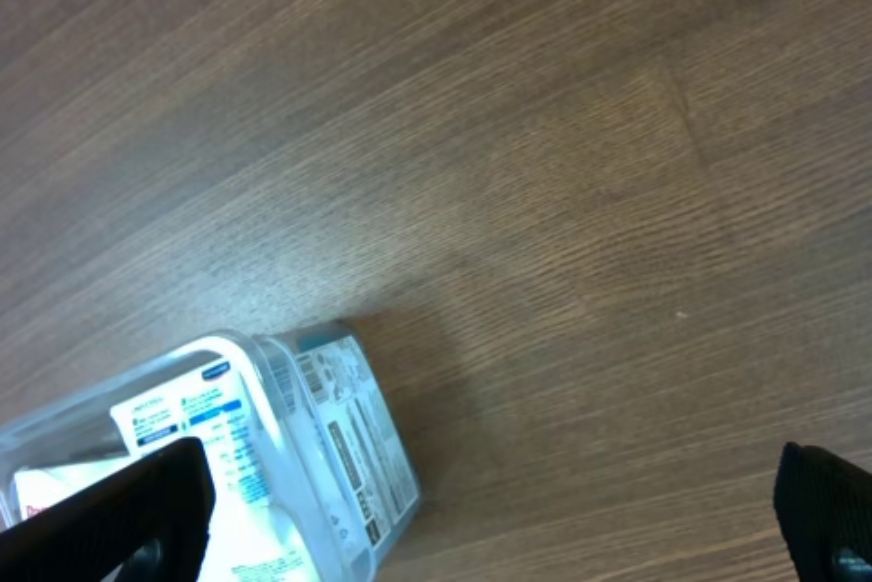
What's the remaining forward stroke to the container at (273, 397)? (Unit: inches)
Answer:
about 4.7 inches
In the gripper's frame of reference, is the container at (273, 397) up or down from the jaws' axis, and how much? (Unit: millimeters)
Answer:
down: 80 millimeters
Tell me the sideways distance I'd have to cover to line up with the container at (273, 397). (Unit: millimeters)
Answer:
left: 95 millimeters
